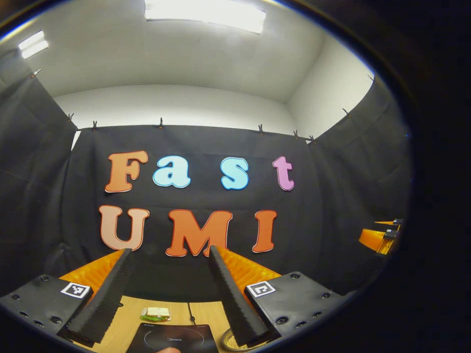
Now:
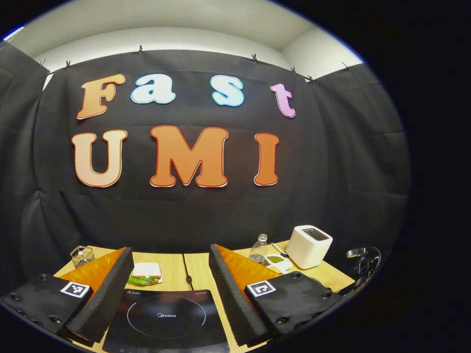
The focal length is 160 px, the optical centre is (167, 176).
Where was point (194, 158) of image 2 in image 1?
[203, 236]
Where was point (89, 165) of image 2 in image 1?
[114, 233]
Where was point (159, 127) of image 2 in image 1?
[176, 211]
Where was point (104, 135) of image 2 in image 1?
[129, 212]
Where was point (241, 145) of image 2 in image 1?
[243, 223]
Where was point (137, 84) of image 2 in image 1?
[158, 165]
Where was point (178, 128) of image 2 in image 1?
[191, 212]
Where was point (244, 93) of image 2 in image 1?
[249, 175]
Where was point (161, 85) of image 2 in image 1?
[179, 169]
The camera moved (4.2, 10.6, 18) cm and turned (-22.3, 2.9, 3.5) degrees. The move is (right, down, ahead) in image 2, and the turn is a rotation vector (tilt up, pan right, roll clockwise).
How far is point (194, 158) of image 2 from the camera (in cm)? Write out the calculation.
Same point in image 1: (203, 236)
Lens distortion: too large to triangulate
Depth ~ 66.6 cm
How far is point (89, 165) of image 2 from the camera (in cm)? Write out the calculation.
Same point in image 1: (114, 233)
Lens distortion: too large to triangulate
Depth ~ 69.2 cm
